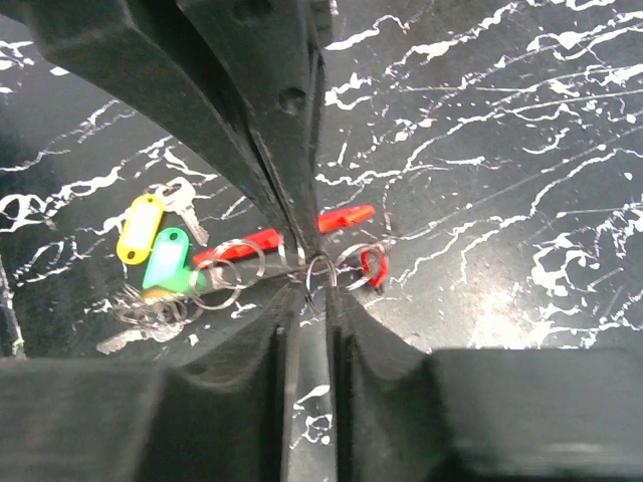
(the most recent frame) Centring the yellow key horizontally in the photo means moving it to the right.
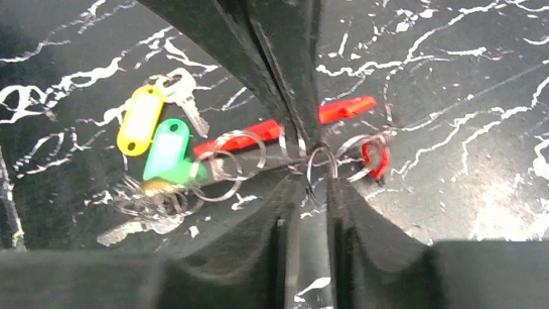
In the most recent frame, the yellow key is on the left.
